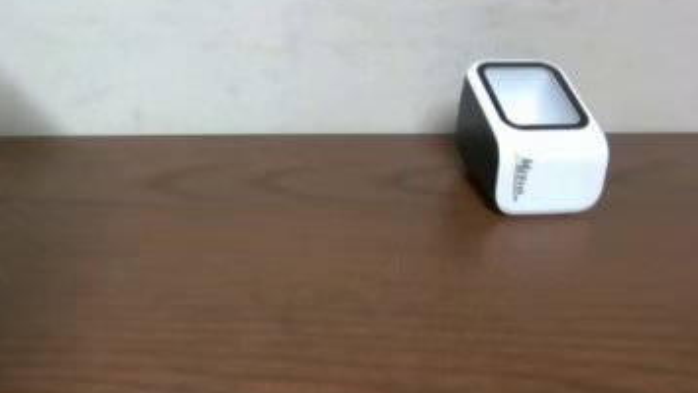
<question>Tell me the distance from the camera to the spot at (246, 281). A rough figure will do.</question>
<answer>40 centimeters</answer>
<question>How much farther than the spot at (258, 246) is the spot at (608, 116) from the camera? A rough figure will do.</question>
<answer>24 centimeters</answer>
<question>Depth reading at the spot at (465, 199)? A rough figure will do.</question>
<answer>53 centimeters</answer>
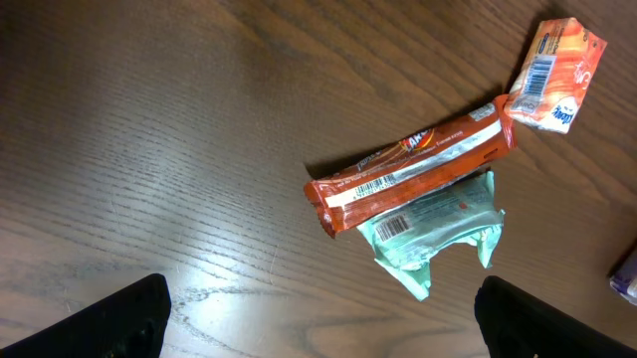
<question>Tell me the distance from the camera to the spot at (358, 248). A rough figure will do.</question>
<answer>28 centimeters</answer>
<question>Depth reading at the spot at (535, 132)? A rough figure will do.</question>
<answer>28 centimeters</answer>
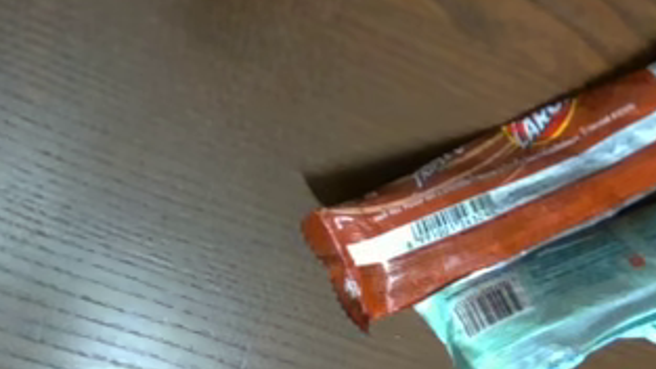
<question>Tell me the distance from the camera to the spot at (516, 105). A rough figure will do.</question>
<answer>25 centimeters</answer>
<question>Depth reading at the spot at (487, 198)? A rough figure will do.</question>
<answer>24 centimeters</answer>
